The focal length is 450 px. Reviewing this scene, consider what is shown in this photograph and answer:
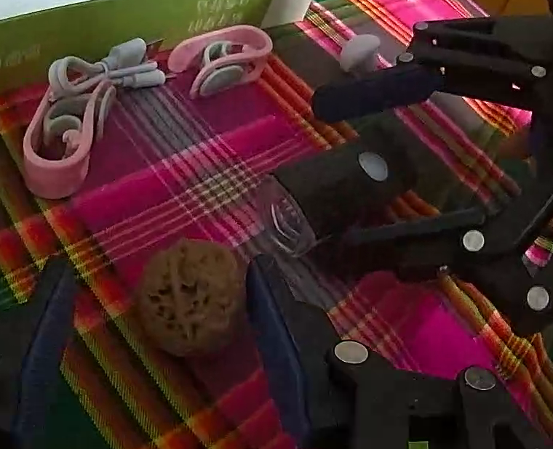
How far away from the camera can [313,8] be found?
26.1cm

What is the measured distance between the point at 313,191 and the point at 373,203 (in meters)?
0.025

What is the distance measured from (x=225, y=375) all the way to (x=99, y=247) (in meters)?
0.055

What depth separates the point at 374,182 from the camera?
159 millimetres

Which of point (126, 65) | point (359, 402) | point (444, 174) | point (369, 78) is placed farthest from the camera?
point (444, 174)

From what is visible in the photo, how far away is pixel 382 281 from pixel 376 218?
0.027 meters

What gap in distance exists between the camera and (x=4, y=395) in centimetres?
6.4

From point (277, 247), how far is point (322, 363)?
2.88 inches

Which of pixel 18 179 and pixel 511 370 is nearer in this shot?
pixel 18 179

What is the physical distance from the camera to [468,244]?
5.02 inches

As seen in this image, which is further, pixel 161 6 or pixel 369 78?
pixel 369 78

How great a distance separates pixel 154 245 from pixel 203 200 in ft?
0.085

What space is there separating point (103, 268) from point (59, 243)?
0.053 ft

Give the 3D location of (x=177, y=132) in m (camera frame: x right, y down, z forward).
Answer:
(-0.037, -0.035, 0.165)

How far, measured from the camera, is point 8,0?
0.168 metres

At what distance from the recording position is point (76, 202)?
13.4 cm

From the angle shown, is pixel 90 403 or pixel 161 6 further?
pixel 161 6

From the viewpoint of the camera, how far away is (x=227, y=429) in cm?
11.7

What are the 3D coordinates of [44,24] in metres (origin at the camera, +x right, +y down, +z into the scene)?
(-0.078, -0.068, 0.126)

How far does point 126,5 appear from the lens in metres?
0.146

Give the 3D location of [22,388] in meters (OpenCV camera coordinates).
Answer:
(-0.042, 0.031, 0.067)

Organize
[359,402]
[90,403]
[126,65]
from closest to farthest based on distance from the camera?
[359,402], [90,403], [126,65]

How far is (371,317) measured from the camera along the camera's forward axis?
15.5 cm
